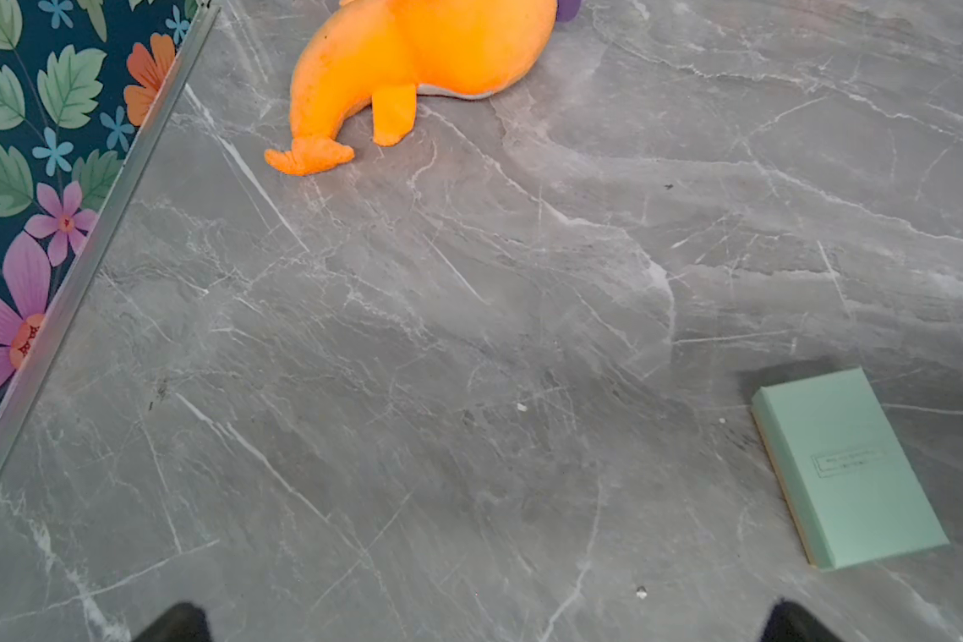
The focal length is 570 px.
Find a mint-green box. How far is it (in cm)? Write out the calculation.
Position in the image: (862, 512)
Endpoints: (785, 493), (900, 447)
Apparent size = √((900 - 785)² + (493 - 447)²) = 124 px
True size ≈ 5.6 cm
Depth = focal length × true size / apparent size = 570 × 5.6 / 124 = 25.7 cm
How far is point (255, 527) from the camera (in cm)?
30.2
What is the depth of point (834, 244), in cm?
34.6
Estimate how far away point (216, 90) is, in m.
0.463
